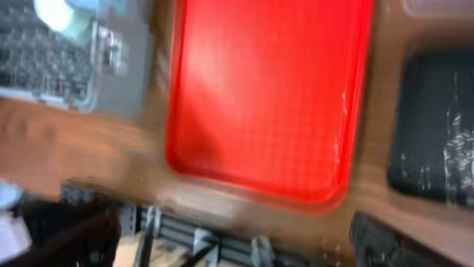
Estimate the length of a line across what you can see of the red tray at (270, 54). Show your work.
Real span: about 30.6 cm
Edges: (171, 88), (358, 103)
Span in the image = sqrt((358 - 171)^2 + (103 - 88)^2) = 188 px
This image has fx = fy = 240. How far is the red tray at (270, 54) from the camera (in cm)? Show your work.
Depth = focal length * real span / span in the image = 240 * 30.6 / 188 = 39.1 cm
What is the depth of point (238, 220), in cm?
39.4
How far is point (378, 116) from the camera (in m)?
0.311
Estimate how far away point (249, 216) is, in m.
0.386
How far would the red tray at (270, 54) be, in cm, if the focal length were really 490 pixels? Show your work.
Depth = focal length * real span / span in the image = 490 * 30.6 / 188 = 79.8 cm
